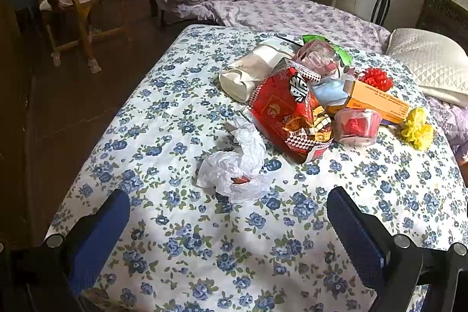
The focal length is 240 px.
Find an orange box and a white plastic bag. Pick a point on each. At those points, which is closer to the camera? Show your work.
Orange box: at (363, 95), depth ≈ 23.2 cm
White plastic bag: at (223, 165), depth ≈ 18.4 cm
Depths: 18.4 < 23.2
Closer to the camera: white plastic bag
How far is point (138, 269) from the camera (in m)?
0.155
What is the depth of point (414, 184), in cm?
20.8
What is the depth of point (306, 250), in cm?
17.1
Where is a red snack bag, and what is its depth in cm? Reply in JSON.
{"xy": [283, 107], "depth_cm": 24.2}
